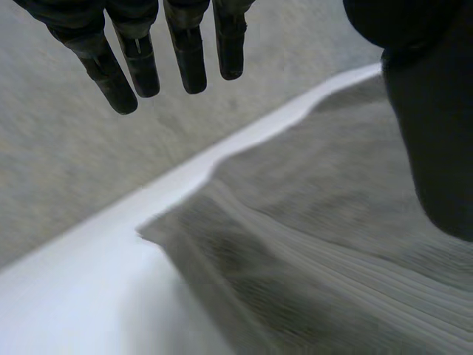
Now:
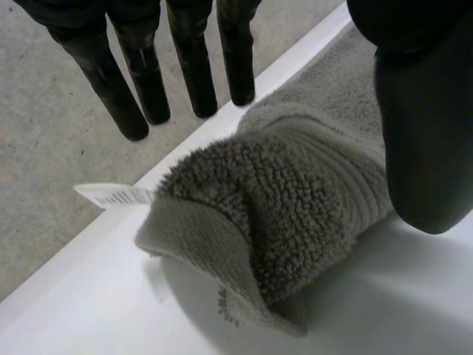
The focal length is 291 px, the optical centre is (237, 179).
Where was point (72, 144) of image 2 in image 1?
[63, 165]
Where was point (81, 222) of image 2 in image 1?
[54, 232]
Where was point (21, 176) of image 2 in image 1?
[12, 185]
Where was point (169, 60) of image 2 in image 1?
[160, 111]
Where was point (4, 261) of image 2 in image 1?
out of view
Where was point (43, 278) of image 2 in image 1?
[11, 277]
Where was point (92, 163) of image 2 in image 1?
[76, 184]
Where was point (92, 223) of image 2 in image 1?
[63, 235]
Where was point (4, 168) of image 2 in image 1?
out of view
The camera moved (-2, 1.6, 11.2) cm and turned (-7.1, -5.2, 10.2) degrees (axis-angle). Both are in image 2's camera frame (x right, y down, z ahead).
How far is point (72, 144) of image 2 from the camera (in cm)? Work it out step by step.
Match in image 1: (63, 165)
Lens distortion: small
Corrected for the turn = (63, 165) rotated by (7.1, 5.2, -10.2) degrees = (93, 158)
Disparity in x = 93 − 72 = 21 px
Pixels from centre = 93 − 237 = -144 px
Depth = (focal length × move right − pixels from centre × move ahead) ÷ disparity = (291 × (-2) − (-144) × 11.2) ÷ 21 = (-582 − (-1612.8)) ÷ 21 = 1030.8 ÷ 21 = 49.1 cm
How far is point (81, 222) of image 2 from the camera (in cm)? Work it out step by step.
Match in image 1: (54, 232)
Lens distortion: small
Corrected for the turn = (54, 232) rotated by (7.1, 5.2, -10.2) degrees = (100, 221)
Disparity in x = 100 − 81 = 19 px
Pixels from centre = 100 − 237 = -137 px
Depth = (focal length × move right − pixels from centre × move ahead) ÷ disparity = (291 × (-2) − (-137) × 11.2) ÷ 19 = (-582 − (-1534.4)) ÷ 19 = 952.4 ÷ 19 = 50.1 cm
